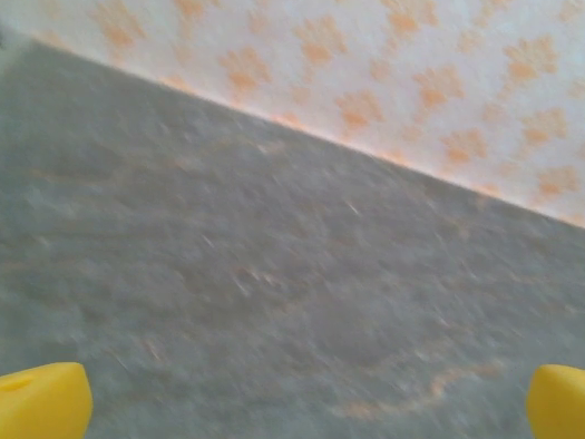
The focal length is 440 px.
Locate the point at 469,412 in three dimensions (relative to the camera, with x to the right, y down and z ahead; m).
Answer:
(0.144, 0.157, 0.349)

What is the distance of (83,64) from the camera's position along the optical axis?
478 mm

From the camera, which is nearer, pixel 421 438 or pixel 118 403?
pixel 118 403

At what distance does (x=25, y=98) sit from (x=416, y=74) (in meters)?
0.401

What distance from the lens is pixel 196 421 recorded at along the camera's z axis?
28.3 cm

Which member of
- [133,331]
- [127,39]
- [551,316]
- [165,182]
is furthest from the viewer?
[127,39]

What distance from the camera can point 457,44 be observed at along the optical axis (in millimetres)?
458

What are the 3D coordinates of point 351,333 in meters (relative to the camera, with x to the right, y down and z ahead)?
(0.049, 0.095, 0.362)

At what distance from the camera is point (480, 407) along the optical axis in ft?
1.163

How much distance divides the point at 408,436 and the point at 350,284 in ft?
0.430

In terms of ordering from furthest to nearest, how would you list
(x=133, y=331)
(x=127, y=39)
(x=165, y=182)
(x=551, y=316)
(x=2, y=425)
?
(x=127, y=39) > (x=551, y=316) > (x=165, y=182) > (x=133, y=331) > (x=2, y=425)

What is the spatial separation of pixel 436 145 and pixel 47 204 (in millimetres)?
432

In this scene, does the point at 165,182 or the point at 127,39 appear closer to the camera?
the point at 165,182

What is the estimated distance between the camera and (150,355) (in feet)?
0.990

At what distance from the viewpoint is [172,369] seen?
0.985 ft

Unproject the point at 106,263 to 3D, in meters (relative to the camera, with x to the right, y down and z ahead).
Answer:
(-0.142, 0.034, 0.336)

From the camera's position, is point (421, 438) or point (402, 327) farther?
point (402, 327)

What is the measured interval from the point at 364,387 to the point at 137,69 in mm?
421

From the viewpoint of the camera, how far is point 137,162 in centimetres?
41.2

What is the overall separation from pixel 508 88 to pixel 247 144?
299mm

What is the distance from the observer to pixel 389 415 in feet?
1.070

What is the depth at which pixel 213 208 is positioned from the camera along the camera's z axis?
40.4 cm
